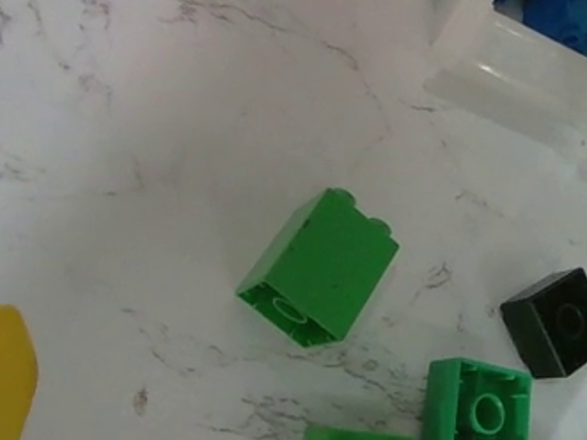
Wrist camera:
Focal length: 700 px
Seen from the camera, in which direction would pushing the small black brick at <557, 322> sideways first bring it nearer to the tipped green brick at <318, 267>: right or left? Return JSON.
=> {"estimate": "left"}
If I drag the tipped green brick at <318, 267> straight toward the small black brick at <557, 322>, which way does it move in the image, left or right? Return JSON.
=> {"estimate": "right"}
